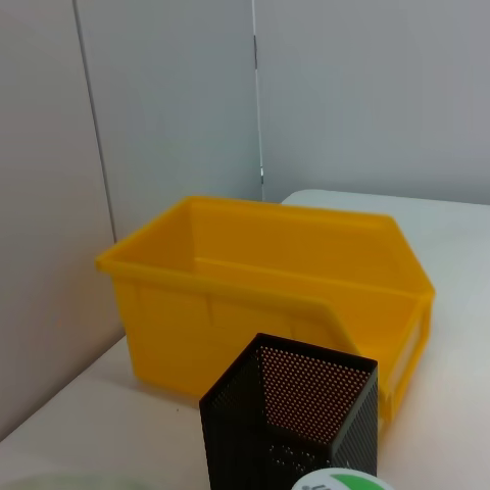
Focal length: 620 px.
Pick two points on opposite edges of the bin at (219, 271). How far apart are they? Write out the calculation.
True size ≈ 24.2 cm
Opposite edges: (114, 280), (428, 326)
Apparent size = √((428 − 114)² + (326 − 280)²) = 317 px
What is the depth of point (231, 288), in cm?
40.9
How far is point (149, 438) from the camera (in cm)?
45.7
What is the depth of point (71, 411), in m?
0.494
